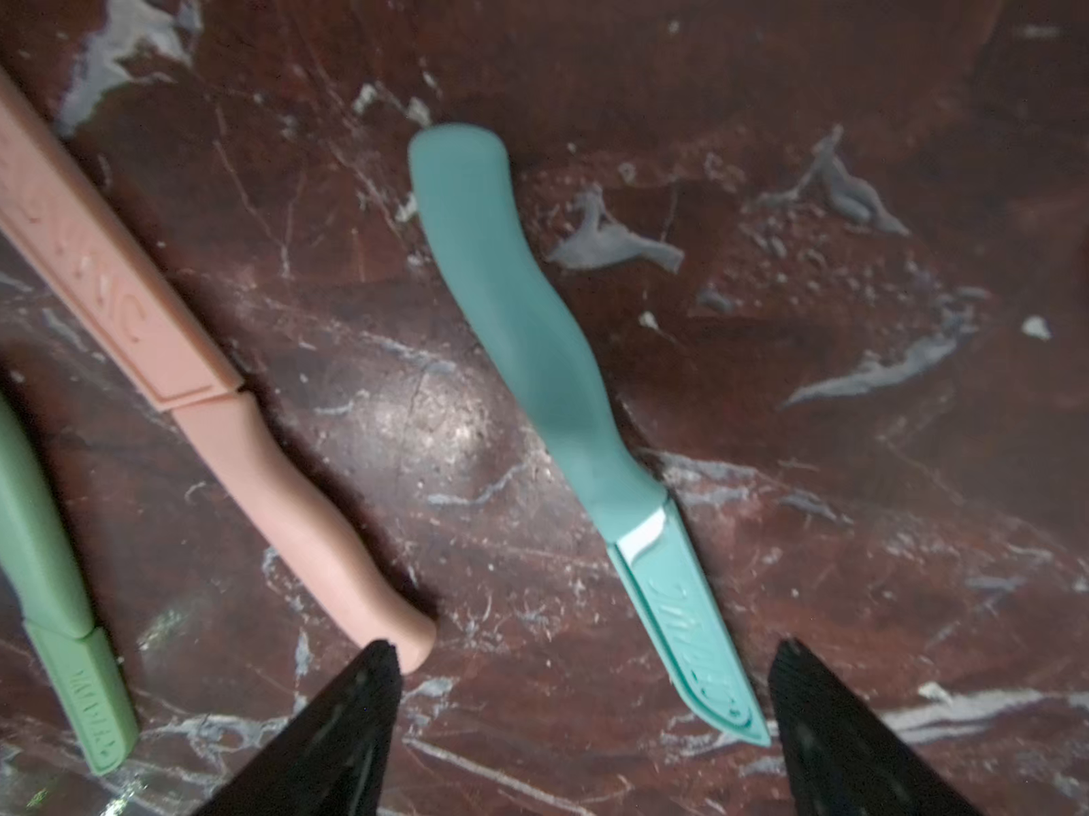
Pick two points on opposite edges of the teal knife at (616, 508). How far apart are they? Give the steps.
Physical span ≈ 16.3 cm
Edges: (432, 127), (724, 732)
Span in the image = √((724 − 432)² + (732 − 127)²) = 672 px
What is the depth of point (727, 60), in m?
0.08
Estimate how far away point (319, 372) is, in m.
0.11
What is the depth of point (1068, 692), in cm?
12.7
